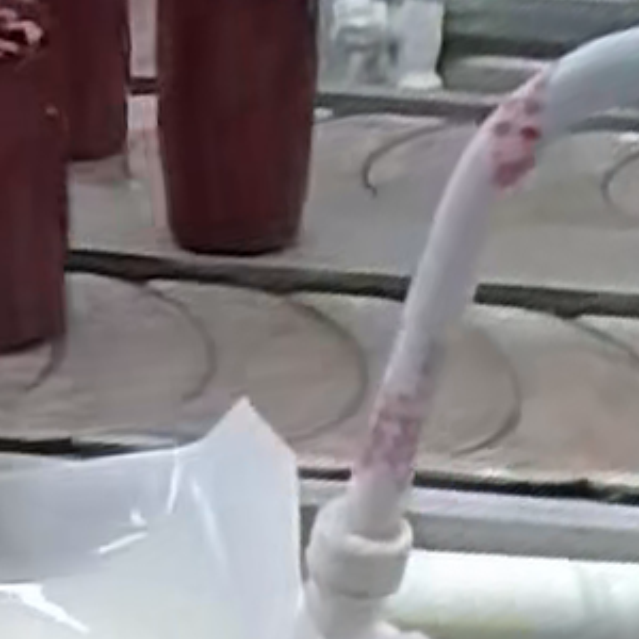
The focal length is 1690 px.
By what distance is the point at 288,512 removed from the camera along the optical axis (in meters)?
0.688

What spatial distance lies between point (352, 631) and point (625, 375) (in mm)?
316

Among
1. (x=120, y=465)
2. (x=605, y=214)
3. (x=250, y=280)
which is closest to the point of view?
(x=120, y=465)

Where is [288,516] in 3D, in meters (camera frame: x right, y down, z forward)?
(-0.013, 0.080, 0.684)

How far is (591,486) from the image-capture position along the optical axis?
2.396ft

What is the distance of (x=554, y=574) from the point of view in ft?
2.246

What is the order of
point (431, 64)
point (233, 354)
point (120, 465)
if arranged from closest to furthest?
point (120, 465)
point (233, 354)
point (431, 64)

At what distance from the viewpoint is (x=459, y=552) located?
2.291ft

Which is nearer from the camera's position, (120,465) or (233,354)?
(120,465)

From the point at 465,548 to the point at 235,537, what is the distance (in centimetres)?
9.7

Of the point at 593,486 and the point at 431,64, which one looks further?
the point at 431,64

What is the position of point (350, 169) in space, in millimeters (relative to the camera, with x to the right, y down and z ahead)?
(21, -99, 1128)

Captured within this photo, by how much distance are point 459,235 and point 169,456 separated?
0.799 feet

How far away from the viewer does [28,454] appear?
0.739 metres

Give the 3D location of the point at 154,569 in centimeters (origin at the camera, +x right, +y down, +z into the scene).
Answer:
(-6.8, 10.4, 69.9)

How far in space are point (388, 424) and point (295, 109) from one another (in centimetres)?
60.9

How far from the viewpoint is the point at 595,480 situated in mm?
733

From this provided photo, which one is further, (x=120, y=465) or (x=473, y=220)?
(x=120, y=465)

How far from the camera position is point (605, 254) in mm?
1062

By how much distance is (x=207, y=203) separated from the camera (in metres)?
1.260

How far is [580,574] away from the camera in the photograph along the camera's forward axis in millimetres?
684

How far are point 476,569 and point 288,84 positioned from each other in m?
0.497

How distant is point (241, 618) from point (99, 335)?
28.5cm
